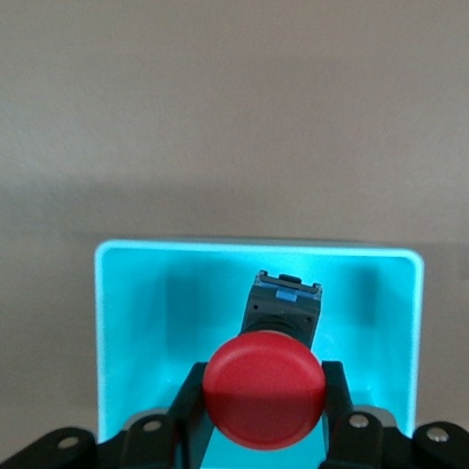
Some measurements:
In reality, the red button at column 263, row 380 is 3.8 centimetres wide.
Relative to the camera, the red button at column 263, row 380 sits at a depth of 13.9 centimetres.
